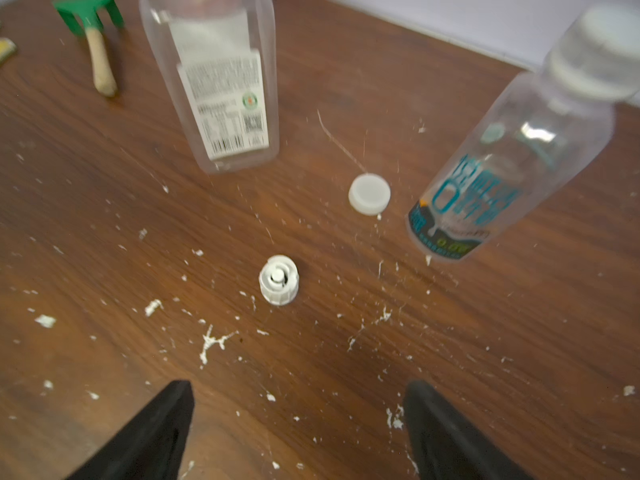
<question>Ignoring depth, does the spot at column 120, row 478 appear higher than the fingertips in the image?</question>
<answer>No</answer>
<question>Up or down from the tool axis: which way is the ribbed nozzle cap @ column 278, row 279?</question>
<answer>Down</answer>
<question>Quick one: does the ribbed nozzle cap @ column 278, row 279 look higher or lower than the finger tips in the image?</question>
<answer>Higher</answer>
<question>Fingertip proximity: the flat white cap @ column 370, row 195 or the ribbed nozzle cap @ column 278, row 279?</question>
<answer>Nearer: the ribbed nozzle cap</answer>
